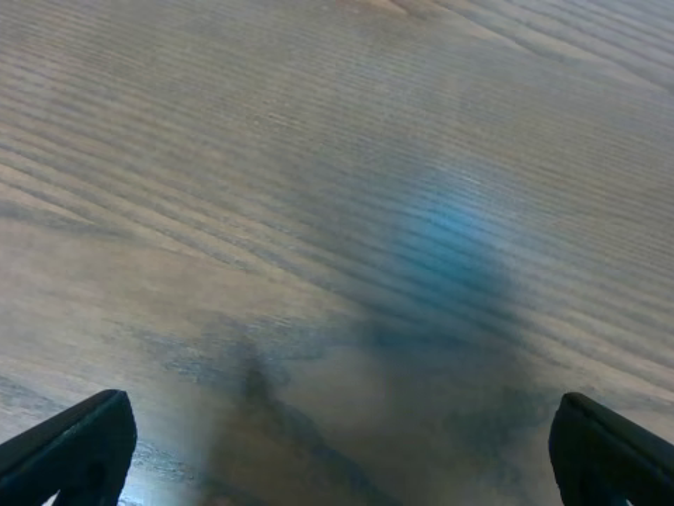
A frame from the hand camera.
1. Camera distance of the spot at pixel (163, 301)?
Estimated at 17.3 cm.
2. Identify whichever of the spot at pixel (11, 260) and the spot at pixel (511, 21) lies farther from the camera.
Probably the spot at pixel (511, 21).
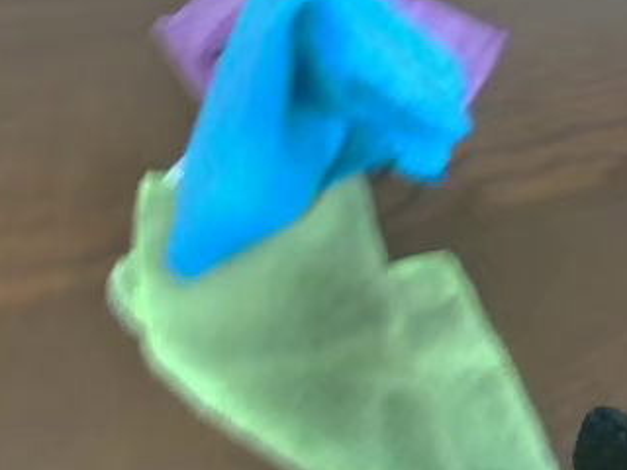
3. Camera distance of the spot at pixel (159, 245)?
Estimated at 33.6 cm.
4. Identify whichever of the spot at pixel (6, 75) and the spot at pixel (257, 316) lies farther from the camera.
Probably the spot at pixel (6, 75).
